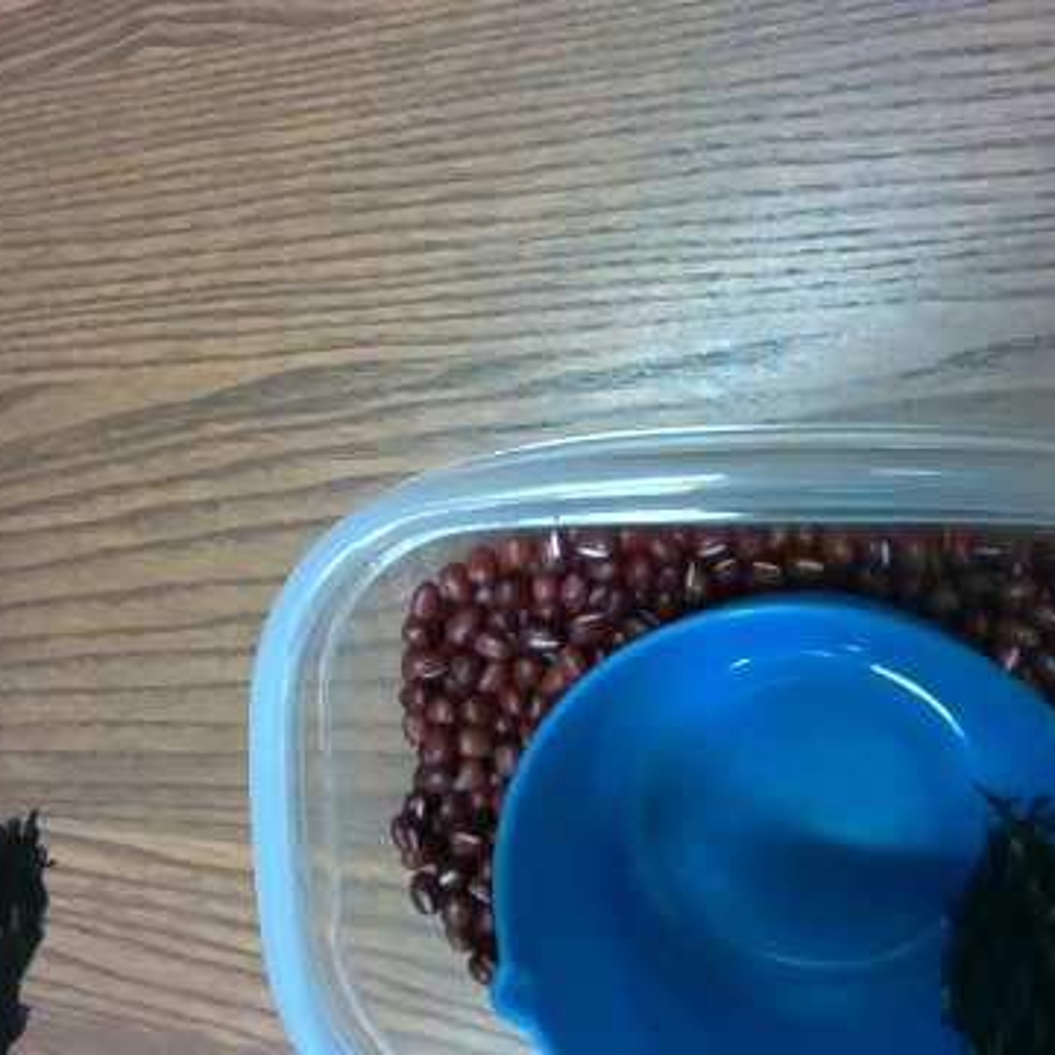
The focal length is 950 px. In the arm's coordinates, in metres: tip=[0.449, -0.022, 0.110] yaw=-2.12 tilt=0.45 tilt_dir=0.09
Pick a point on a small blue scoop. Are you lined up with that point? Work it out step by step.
Small blue scoop: at (742, 824)
Going straight down, the gripper lands at: (600, 738)
Error right in the picture ~ 0.019 m
Error up in the picture ~ -0.016 m
Picture right, in the arm's axes = (cos(yaw), sin(yaw)) = (cos(-2.12), sin(-2.12)) = (-0.522, -0.853)
Picture up, in the arm's axes = (-sin(yaw), cos(yaw)) = (0.853, -0.522)
Move = error right * picture right + error up * picture up = 0.019 * (-0.522, -0.853) + (-0.016) * (0.853, -0.522) = (-0.024, -0.008) m
New position = tip + move = (0.449, -0.022) + (-0.024, -0.008) = (0.425, -0.030) m
Distance to move = sqrt((-0.024)**2 + (-0.008)**2) = 0.025 m
Lined up (within 0.02 m)? 0.025 >= 0.02, so no
